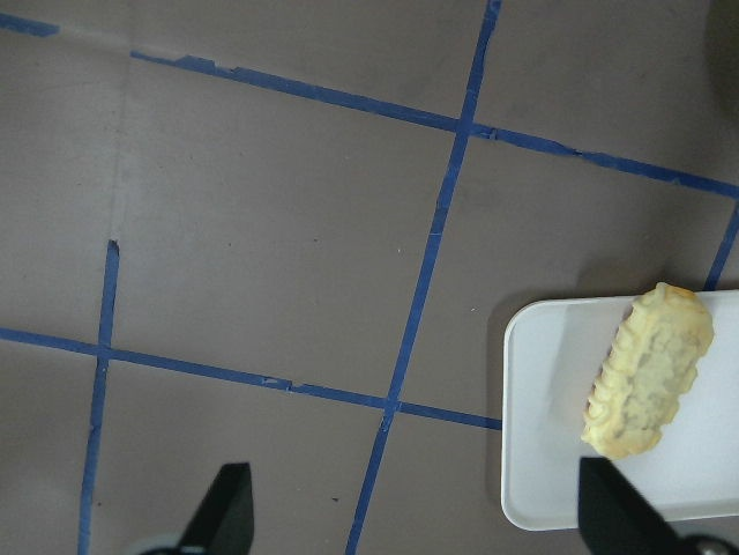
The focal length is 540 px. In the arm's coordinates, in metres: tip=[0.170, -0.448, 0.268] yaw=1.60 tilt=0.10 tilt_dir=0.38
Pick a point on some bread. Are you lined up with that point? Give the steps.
Bread: pixel (661, 341)
Where the gripper would land: (374, 277)
Offset right in the image ~ 0.220 m
Offset up in the image ~ -0.048 m
Image right, in the arm's axes = (cos(yaw), sin(yaw)) = (cos(1.60), sin(1.60)) = (-0.029, 1.000)
Image up, in the arm's axes = (-sin(yaw), cos(yaw)) = (-1.000, -0.029)
Move = offset right * image right + offset up * image up = 0.220 * (-0.029, 1.000) + (-0.048) * (-1.000, -0.029) = (0.042, 0.221) m
New position = tip + move = (0.170, -0.448) + (0.042, 0.221) = (0.212, -0.227) m
Distance to move = sqrt(0.042**2 + 0.221**2) = 0.225 m
Lined up (within 0.02 m)? 0.225 >= 0.02, so no
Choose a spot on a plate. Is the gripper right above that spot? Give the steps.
Plate: pixel (558, 340)
Where the gripper would land: (374, 277)
Offset right in the image ~ 0.154 m
Offset up in the image ~ -0.059 m
Image right, in the arm's axes = (cos(yaw), sin(yaw)) = (cos(1.60), sin(1.60)) = (-0.029, 1.000)
Image up, in the arm's axes = (-sin(yaw), cos(yaw)) = (-1.000, -0.029)
Move = offset right * image right + offset up * image up = 0.154 * (-0.029, 1.000) + (-0.059) * (-1.000, -0.029) = (0.055, 0.156) m
New position = tip + move = (0.170, -0.448) + (0.055, 0.156) = (0.225, -0.292) m
Distance to move = sqrt(0.055**2 + 0.156**2) = 0.165 m
Lined up (within 0.02 m)? 0.165 >= 0.02, so no
